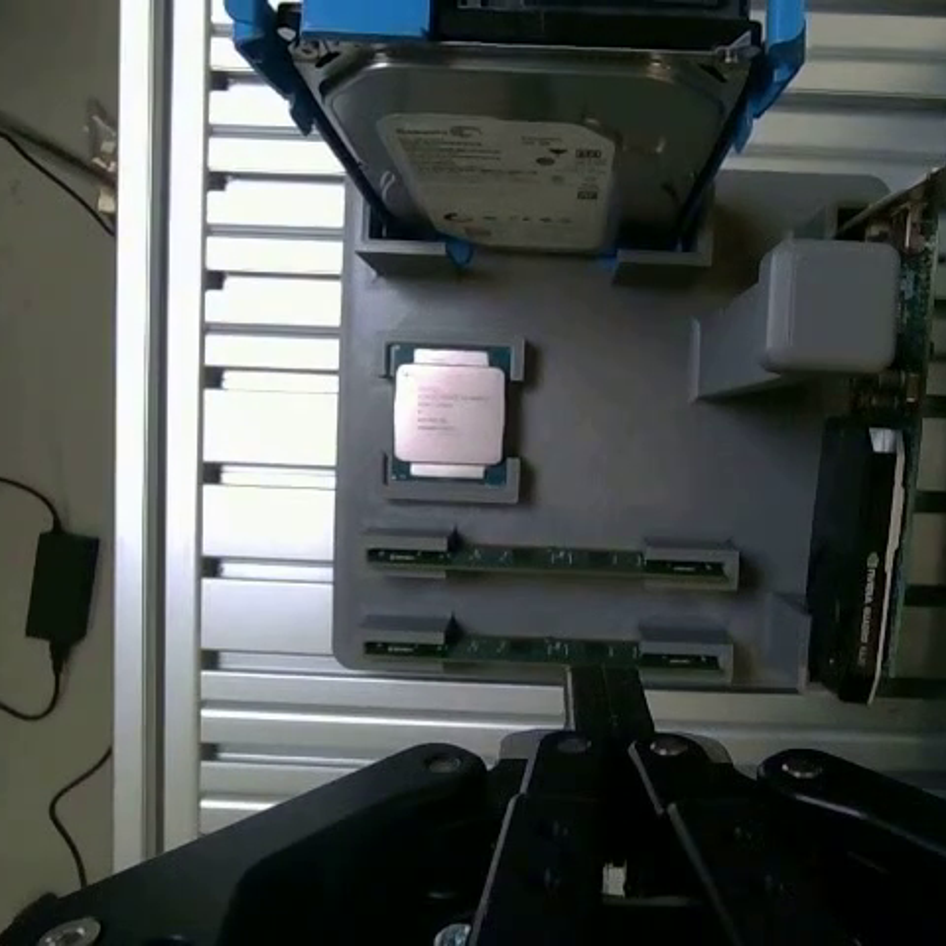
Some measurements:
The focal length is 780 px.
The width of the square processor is 4 centimeters.
